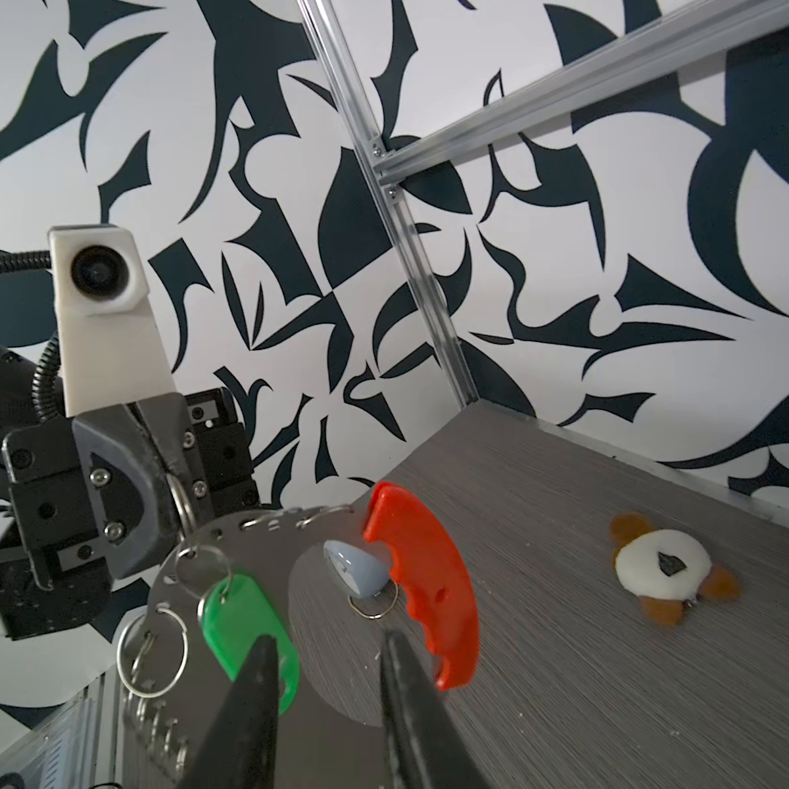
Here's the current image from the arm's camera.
In this image, is the red segment less than 10 cm from the tips of the fingers?
Yes

